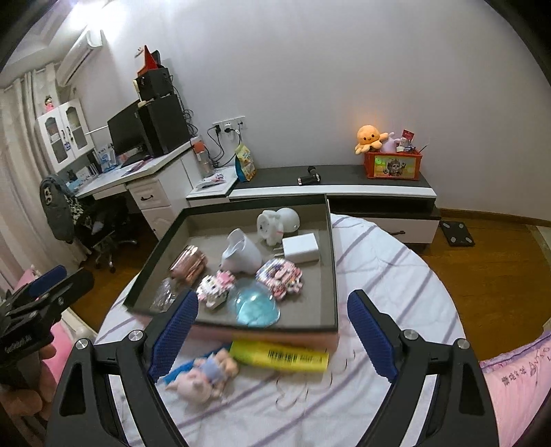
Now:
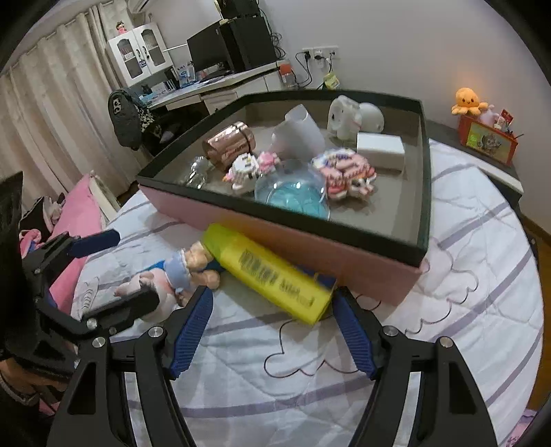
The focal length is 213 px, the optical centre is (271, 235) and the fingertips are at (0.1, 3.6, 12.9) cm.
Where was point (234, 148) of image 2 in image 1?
[193, 268]
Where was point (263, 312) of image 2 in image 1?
[262, 378]
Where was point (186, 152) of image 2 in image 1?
[153, 277]
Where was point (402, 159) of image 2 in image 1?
[317, 252]
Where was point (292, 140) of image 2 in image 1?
[240, 263]
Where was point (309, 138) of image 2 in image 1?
[251, 259]
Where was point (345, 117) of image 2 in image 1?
[271, 228]
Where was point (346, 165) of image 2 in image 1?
[281, 275]
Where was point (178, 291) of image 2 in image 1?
[213, 382]
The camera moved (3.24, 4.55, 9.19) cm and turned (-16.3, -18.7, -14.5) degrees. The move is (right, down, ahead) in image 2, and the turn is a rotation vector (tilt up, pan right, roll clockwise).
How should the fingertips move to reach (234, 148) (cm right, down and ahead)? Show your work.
Match in image 1: (193, 268)
Lens distortion: too large to triangulate
Estimated depth ~ 22.8 cm
Right of the camera ~ -4.3 cm
Down from the camera ~ -10.1 cm
Offset = (right, down, depth) - fingertips = (-4.3, -10.1, 22.8) - (0.1, 3.6, 12.9) = (-4.4, -13.7, 9.9) cm
Between the fingers? no
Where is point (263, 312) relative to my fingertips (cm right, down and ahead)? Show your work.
Match in image 1: (262, 378)
Lens distortion: too large to triangulate
Estimated depth ~ 13.4 cm
Right of the camera ~ -0.5 cm
Down from the camera ~ 5.0 cm
Offset = (right, down, depth) - fingertips = (-0.5, 5.0, 13.4) - (0.1, 3.6, 12.9) = (-0.6, 1.4, 0.5) cm
Between the fingers? maybe
